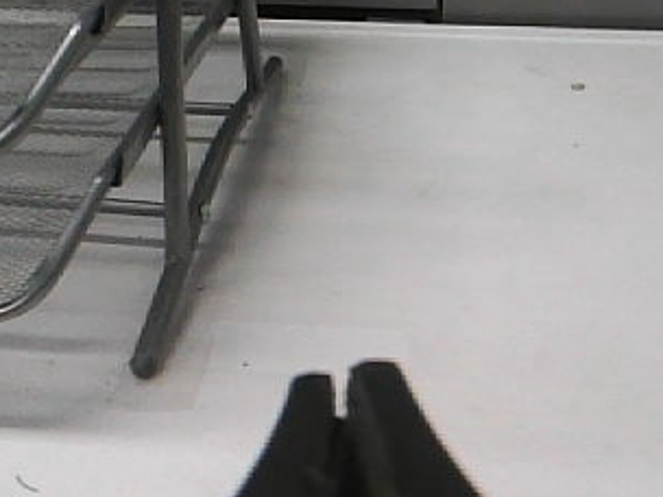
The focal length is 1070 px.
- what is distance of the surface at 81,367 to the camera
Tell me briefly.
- The depth is 40.4 centimeters.
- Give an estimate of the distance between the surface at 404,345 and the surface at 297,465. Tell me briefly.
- About 32.3 centimeters.
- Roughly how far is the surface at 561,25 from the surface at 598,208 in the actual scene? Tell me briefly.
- Just about 22.2 centimeters.
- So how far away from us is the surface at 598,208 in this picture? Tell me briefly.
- Roughly 49.4 centimeters from the viewpoint.
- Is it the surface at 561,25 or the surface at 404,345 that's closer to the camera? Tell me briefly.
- The nearer one is the surface at 404,345.
